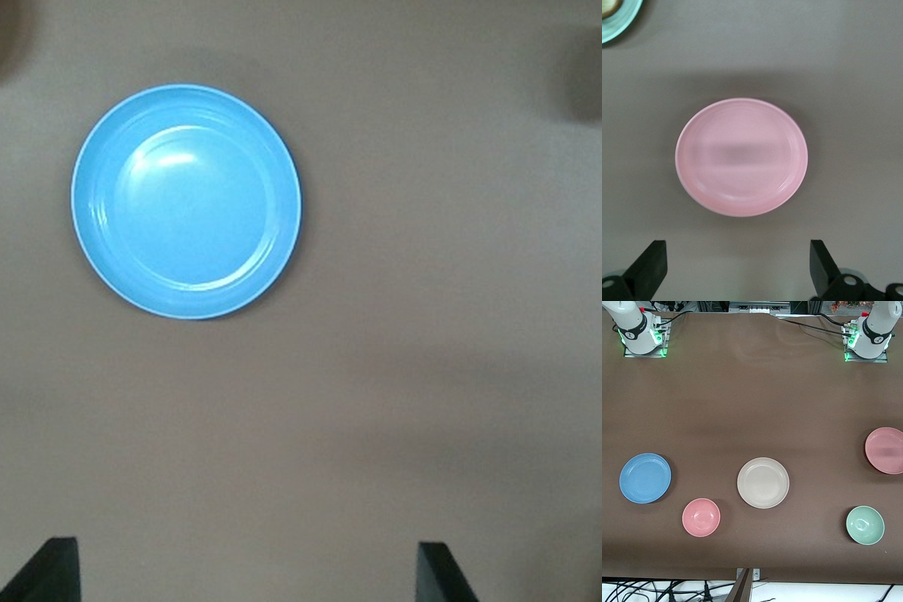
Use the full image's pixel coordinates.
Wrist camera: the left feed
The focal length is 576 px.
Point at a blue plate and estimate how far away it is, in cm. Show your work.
Location: (186, 202)
Endpoints: (186, 85), (186, 319)
Span in the image = 319 − 85 = 234 px
Actual span ≈ 20.0 cm
Distance = focal length × actual span ÷ span in the image = 576 × 20.0 ÷ 234 = 49.2 cm
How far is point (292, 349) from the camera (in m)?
0.551
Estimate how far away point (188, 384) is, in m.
0.558
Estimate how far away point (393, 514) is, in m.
0.592
